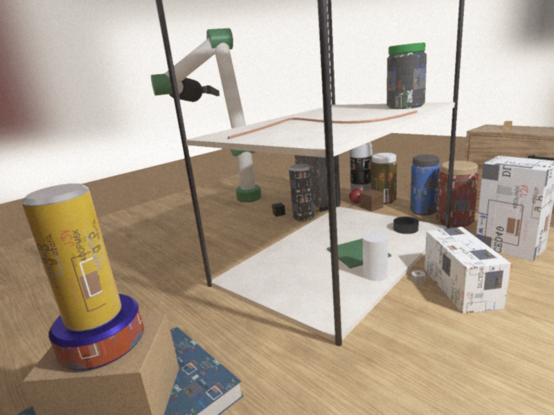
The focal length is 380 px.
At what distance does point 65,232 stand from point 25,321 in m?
0.423

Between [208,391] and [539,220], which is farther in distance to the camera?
[539,220]

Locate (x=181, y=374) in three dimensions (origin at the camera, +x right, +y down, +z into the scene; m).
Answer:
(-0.115, 0.200, 0.451)

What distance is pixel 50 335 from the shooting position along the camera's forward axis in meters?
0.362

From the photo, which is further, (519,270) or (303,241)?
(303,241)

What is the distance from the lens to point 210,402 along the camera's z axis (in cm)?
40.8

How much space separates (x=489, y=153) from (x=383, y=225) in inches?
42.37

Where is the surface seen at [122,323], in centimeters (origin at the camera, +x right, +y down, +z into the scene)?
(-15.0, 11.3, 36.7)

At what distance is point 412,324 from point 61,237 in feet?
1.479

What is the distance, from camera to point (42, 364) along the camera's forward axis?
373 mm

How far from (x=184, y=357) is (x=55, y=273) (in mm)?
212

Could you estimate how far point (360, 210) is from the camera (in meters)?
0.930

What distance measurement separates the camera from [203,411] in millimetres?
403

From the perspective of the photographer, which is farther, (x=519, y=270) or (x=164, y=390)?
(x=519, y=270)

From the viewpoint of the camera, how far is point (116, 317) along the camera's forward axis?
0.375 m

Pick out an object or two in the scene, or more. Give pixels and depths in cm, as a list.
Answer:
- cube (371, 200): 92.9 cm
- cylinder (375, 256): 61.0 cm
- jar (384, 176): 94.9 cm

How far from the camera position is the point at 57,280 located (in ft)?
1.097

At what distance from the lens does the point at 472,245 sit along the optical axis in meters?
0.571
